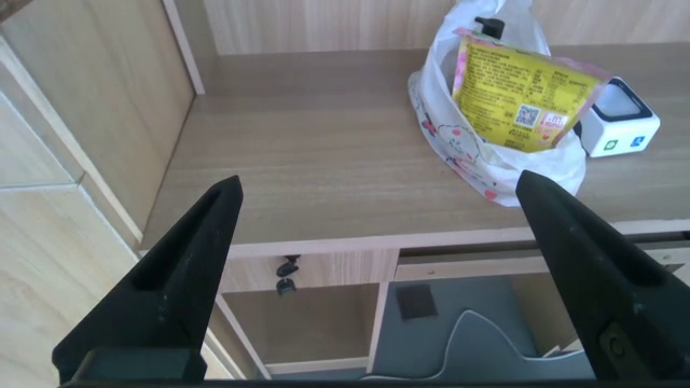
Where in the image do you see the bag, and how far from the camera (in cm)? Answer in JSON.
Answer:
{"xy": [473, 162], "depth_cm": 42.1}

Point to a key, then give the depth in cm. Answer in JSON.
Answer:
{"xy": [285, 272], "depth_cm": 43.5}

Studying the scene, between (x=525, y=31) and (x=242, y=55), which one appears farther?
(x=242, y=55)

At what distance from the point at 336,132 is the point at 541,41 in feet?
1.030

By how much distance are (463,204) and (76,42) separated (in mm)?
430

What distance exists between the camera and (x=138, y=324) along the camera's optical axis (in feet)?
0.243

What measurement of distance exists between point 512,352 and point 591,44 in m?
0.785

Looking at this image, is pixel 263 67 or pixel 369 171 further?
pixel 263 67

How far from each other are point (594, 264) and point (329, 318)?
847mm

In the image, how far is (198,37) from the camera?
56.4 cm

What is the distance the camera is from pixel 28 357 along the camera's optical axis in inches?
22.95

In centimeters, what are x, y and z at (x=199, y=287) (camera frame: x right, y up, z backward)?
(-4.1, -2.4, -9.6)

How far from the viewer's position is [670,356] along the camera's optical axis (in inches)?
2.70

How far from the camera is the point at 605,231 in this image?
9.5 cm

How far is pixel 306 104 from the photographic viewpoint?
571 mm

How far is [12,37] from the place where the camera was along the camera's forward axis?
245 millimetres

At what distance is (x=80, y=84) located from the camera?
0.312 meters

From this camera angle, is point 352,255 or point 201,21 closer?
point 352,255

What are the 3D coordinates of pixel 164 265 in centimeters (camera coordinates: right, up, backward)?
(-4.8, -1.7, -9.1)
